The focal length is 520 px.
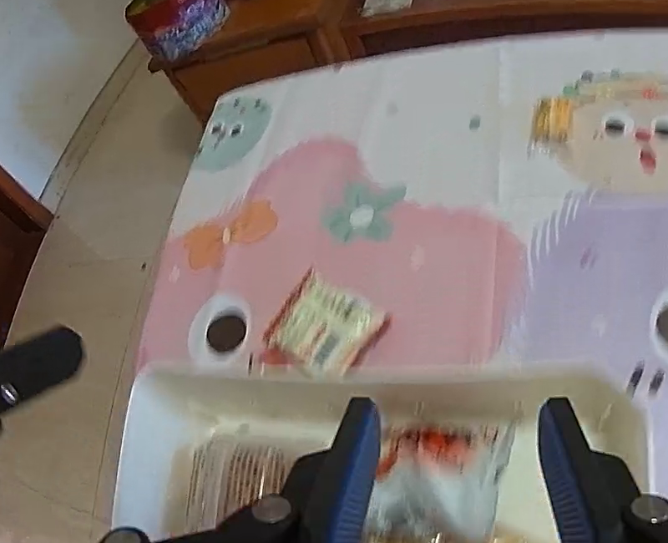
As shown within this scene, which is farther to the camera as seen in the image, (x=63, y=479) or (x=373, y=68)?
(x=63, y=479)

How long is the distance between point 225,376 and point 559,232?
260 mm

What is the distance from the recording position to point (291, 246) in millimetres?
449

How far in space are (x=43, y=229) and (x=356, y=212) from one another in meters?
1.991

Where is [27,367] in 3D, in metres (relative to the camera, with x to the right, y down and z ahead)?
(-0.102, 0.030, 0.144)

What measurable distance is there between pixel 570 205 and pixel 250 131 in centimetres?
35.7

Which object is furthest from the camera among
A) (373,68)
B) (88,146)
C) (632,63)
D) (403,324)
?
(88,146)

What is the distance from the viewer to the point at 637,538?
0.066 metres

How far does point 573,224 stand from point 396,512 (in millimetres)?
245

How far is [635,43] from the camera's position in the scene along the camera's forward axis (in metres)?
0.423

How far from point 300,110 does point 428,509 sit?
1.415 feet

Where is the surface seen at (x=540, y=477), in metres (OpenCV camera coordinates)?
(0.122, 0.129, 0.278)

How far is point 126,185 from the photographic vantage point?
183.6 cm

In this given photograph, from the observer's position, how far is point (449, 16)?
3.512 ft

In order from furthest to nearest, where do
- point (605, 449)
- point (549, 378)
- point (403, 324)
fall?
point (403, 324), point (605, 449), point (549, 378)

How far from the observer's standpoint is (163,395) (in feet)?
1.128

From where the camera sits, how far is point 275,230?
46.7 centimetres

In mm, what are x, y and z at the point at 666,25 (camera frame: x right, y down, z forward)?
(732, -589, 895)

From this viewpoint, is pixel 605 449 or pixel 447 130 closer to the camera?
pixel 605 449

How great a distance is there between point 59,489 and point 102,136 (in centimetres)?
152.0

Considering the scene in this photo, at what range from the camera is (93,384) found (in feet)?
4.634

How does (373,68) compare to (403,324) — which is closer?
(403,324)

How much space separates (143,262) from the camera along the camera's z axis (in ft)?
5.137
